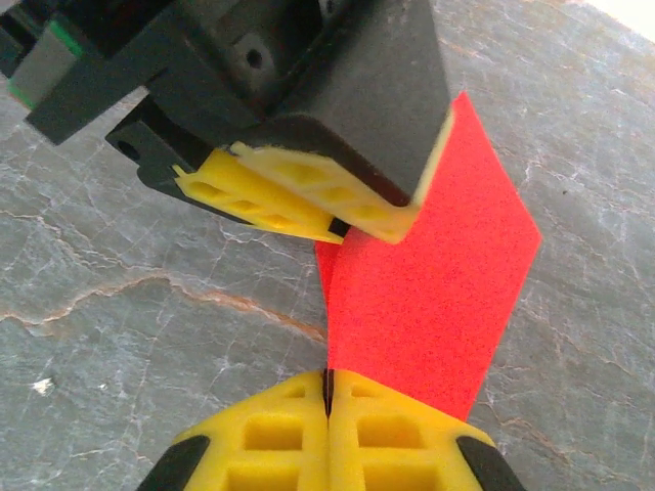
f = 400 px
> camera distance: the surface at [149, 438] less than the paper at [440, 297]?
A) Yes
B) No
A
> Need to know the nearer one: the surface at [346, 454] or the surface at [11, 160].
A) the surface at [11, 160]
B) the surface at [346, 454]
B
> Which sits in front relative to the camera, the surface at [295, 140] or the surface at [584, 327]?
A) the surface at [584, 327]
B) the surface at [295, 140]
B
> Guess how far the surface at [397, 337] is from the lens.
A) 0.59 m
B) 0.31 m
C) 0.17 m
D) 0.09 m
C
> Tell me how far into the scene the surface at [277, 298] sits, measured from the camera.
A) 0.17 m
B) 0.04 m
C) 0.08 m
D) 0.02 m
A
